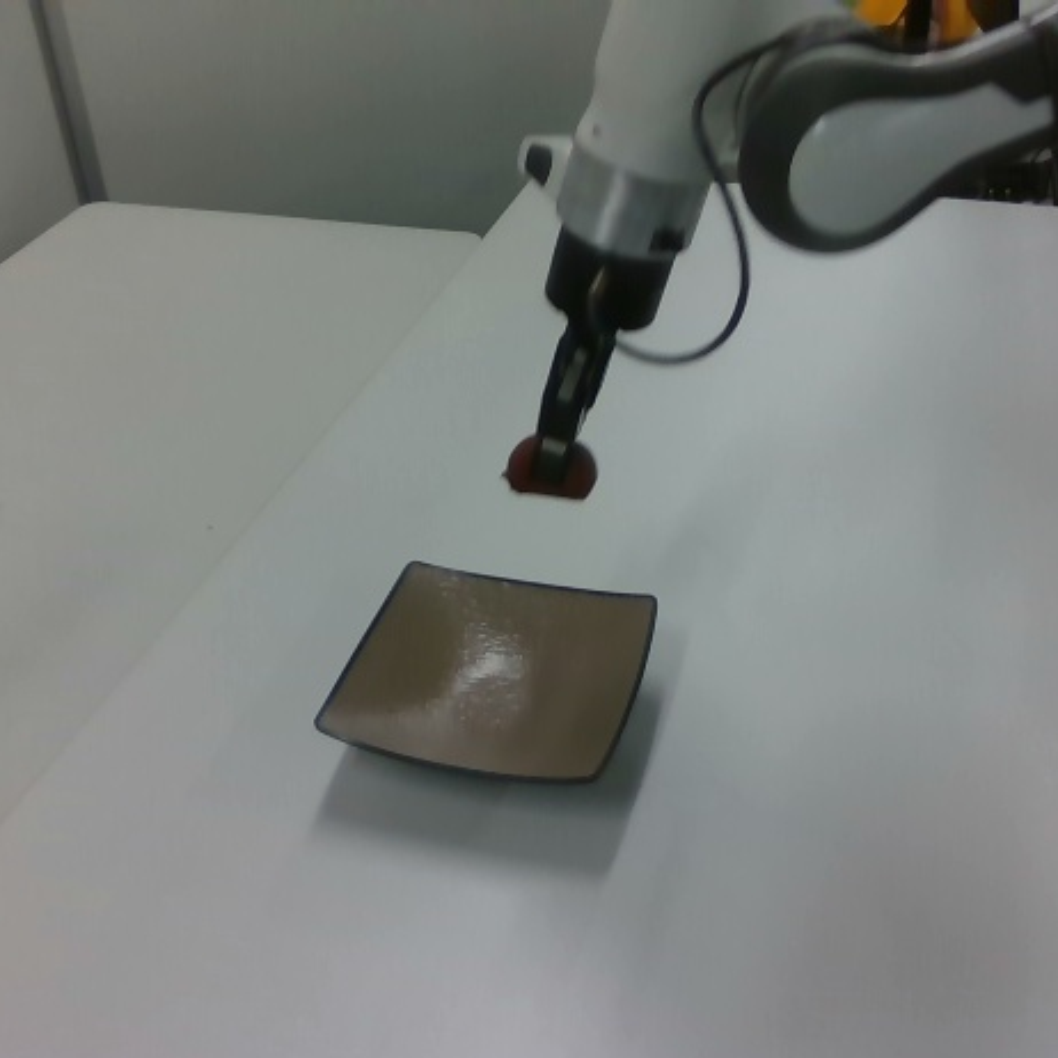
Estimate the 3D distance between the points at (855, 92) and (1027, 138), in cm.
9.5
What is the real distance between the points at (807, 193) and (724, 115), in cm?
11.0
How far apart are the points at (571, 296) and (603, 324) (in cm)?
2.6
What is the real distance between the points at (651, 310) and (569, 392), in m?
0.07
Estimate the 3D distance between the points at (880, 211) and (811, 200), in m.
0.04
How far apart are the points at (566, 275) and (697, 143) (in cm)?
11.4
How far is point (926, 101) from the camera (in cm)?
70.4
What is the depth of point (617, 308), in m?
0.87
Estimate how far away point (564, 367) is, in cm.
89.5
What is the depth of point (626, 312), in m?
0.87
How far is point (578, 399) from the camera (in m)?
0.88
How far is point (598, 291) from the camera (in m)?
0.86
